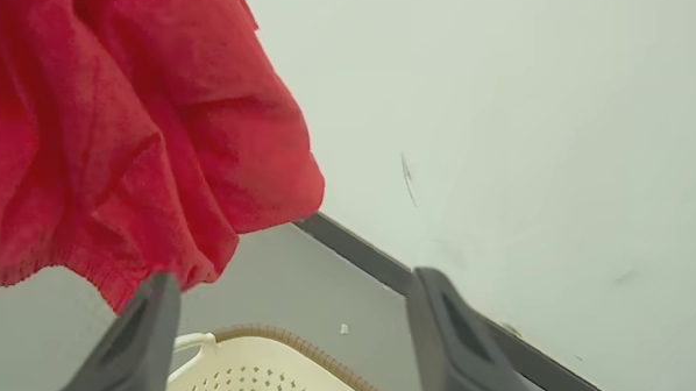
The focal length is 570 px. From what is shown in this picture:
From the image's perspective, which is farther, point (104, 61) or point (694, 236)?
point (694, 236)

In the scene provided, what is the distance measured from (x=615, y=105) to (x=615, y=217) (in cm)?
10.3

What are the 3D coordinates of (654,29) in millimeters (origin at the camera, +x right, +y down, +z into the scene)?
(233, -125, 499)

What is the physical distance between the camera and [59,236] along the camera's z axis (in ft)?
0.55

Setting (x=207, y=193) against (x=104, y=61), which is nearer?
(x=104, y=61)

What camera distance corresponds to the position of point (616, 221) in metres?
0.57

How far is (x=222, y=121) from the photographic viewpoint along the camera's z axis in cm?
17.0

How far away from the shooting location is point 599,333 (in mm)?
610

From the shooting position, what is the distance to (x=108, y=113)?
0.474ft

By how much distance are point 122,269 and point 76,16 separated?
0.244 ft

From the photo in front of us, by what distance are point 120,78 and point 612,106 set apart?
479 millimetres

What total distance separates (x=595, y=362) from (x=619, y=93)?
275 millimetres

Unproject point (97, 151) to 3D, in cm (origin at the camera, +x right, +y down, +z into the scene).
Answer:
(-6.6, -1.2, 14.9)

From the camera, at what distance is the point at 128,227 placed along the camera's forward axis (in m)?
0.16

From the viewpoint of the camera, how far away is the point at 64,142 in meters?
0.15

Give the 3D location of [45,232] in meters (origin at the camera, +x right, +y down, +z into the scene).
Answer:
(-0.088, 0.010, 0.159)

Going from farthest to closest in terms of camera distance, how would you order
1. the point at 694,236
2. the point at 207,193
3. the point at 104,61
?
1. the point at 694,236
2. the point at 207,193
3. the point at 104,61

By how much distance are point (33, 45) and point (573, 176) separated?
1.683 feet

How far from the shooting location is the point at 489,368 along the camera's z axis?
0.08 m

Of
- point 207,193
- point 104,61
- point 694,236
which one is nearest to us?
point 104,61

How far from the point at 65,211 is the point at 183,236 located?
35 millimetres

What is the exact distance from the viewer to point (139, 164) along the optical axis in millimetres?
157
